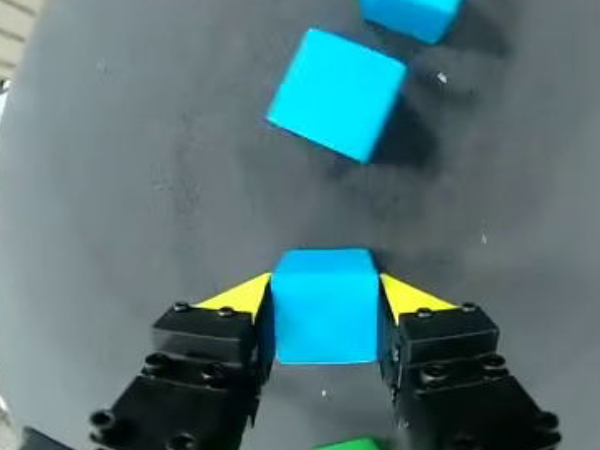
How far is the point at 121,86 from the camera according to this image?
0.427ft

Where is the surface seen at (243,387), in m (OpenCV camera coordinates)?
(-0.014, 0.040, 0.078)

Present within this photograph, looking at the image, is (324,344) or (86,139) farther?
(86,139)

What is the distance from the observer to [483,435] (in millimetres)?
50

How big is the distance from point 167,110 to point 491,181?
5.01 inches

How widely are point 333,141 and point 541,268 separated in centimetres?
9.8

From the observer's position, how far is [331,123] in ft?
0.29

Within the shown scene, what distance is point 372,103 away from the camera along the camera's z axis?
0.282 ft

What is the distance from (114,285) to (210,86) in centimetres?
10.1

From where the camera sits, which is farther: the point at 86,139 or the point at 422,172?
the point at 86,139

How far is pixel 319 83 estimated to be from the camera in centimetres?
8.7

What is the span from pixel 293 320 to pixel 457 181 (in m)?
0.07

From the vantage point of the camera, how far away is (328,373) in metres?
0.14

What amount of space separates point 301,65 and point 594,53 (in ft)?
0.41

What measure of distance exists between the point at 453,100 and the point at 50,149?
0.614ft

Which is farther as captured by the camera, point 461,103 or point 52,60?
point 52,60

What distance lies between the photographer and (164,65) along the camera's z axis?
0.410ft

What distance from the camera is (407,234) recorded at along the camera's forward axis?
0.12 meters

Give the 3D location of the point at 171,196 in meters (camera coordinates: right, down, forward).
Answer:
(-0.052, -0.010, 0.134)

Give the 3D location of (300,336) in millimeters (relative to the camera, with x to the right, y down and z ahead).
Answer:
(-1, 34, 102)

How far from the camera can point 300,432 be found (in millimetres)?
145
